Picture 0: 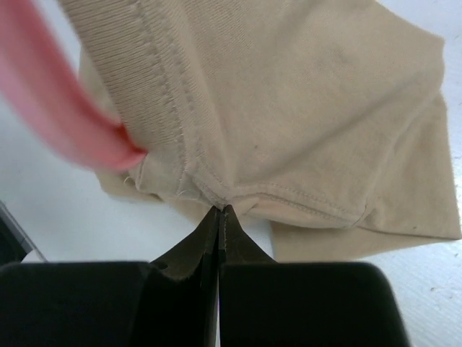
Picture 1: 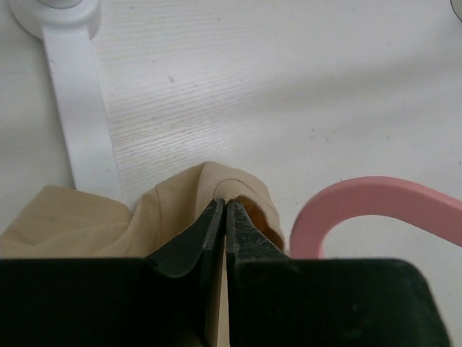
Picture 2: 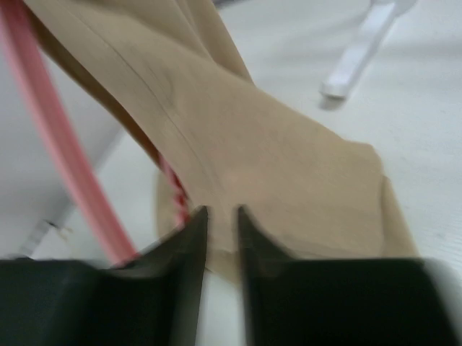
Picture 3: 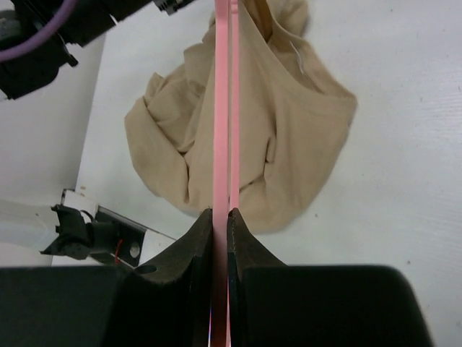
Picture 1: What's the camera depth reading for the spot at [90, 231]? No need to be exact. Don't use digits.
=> seven inches
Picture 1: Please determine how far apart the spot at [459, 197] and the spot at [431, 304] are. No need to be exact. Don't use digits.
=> seventeen inches
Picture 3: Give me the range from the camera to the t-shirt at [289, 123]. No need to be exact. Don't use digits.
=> fifteen inches
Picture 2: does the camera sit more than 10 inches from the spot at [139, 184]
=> yes
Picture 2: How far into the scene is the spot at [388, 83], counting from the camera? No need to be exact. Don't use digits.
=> thirteen inches
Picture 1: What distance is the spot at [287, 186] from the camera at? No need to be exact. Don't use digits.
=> eleven inches
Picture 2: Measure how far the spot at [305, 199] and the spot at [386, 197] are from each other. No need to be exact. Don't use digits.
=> three inches
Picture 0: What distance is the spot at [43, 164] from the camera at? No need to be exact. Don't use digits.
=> thirteen inches
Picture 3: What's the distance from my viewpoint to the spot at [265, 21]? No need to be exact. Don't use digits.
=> fifteen inches
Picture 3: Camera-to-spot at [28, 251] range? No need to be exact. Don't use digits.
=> thirty-one inches
